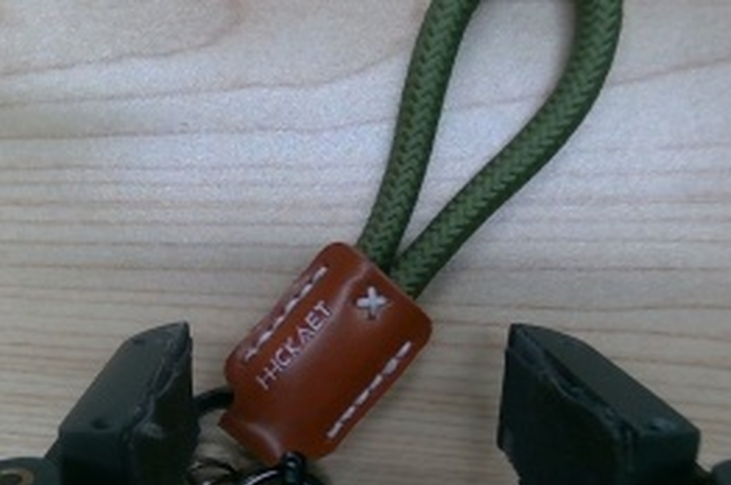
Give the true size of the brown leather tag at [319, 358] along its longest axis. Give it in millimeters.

~38 millimeters.

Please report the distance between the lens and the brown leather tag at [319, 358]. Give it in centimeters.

~10.3 centimeters.

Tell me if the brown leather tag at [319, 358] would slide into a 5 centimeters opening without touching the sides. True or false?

True.

